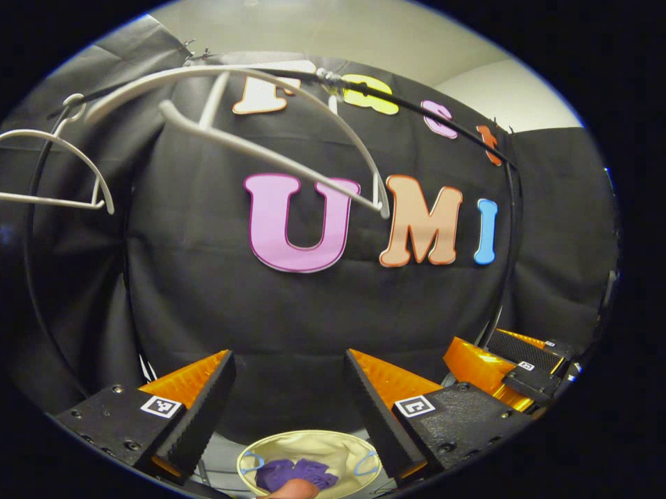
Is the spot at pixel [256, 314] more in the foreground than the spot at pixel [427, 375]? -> yes
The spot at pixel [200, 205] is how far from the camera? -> From the lens, the spot at pixel [200, 205] is about 0.475 m away.
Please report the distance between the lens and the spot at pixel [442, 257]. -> Looking through the camera, the spot at pixel [442, 257] is about 0.657 m away.
